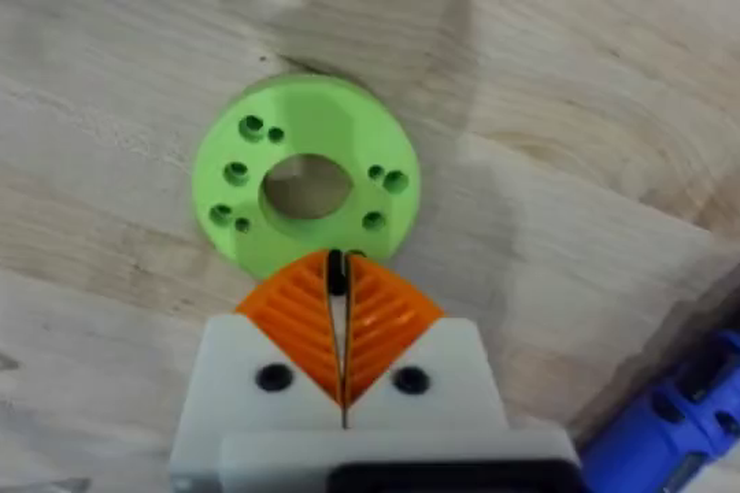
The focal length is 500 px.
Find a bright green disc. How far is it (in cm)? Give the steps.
Location: (306, 114)
Edges: (193, 188), (414, 155)
Span in pixels = √((414 - 193)² + (188 - 155)²) = 223 px
True span ≈ 8.4 cm
Distance = focal length · true span / span in pixels = 500 · 8.4 / 223 = 18.8 cm
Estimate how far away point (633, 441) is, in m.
0.266
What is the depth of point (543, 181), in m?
0.217
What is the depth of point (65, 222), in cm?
21.7
